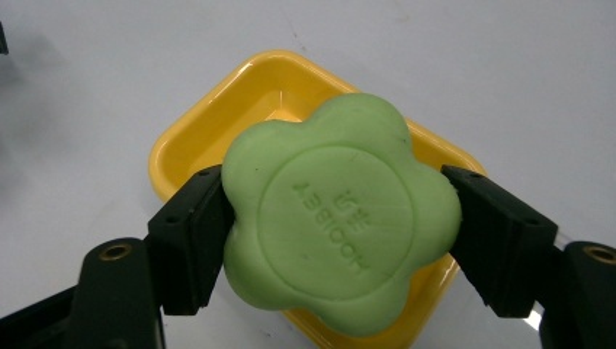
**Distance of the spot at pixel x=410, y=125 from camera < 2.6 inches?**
No.

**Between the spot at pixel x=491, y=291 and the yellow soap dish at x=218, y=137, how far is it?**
About 5.2 inches.

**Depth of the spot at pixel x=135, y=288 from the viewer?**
The camera is 2.1 inches from the spot at pixel x=135, y=288.

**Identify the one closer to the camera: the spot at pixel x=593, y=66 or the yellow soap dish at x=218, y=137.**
The yellow soap dish at x=218, y=137, by the look of it.

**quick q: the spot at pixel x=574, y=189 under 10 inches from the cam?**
Yes.

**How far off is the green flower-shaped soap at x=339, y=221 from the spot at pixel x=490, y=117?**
About 5.9 inches apart.

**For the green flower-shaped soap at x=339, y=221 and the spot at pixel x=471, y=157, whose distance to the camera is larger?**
I'd go with the spot at pixel x=471, y=157.

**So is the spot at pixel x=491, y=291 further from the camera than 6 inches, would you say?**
No.

